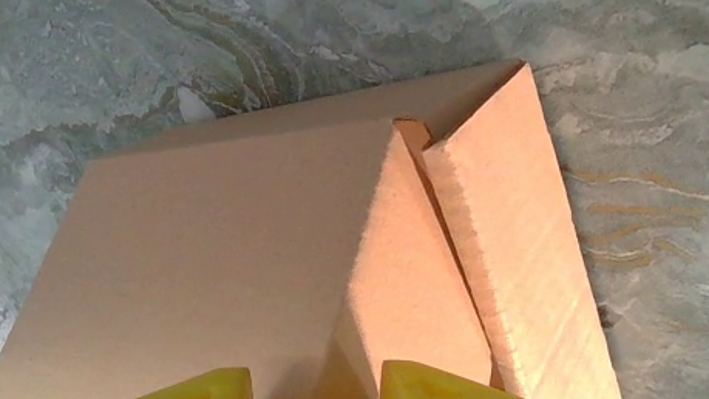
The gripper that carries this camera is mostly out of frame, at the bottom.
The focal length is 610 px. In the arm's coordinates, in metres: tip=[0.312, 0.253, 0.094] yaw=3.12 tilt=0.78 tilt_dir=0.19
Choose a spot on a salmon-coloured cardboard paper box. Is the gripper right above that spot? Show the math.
Salmon-coloured cardboard paper box: at (314, 242)
Where the gripper would land: (317, 393)
Offset right in the picture ≈ -0.017 m
Offset up in the picture ≈ 0.009 m
Picture right, in the arm's axes = (cos(yaw), sin(yaw)) = (cos(3.12), sin(3.12)) = (-1.000, 0.022)
Picture up, in the arm's axes = (-sin(yaw), cos(yaw)) = (-0.022, -1.000)
Move = offset right × picture right + offset up × picture up = -0.017 × (-1.000, 0.022) + 0.009 × (-0.022, -1.000) = (0.017, -0.009) m
New position = tip + move = (0.312, 0.253) + (0.017, -0.009) = (0.329, 0.244) m
Length of the move = √(0.017² + (-0.009)²) = 0.019 m
Lined up (within 0.02 m)? 0.019 < 0.02, so yes
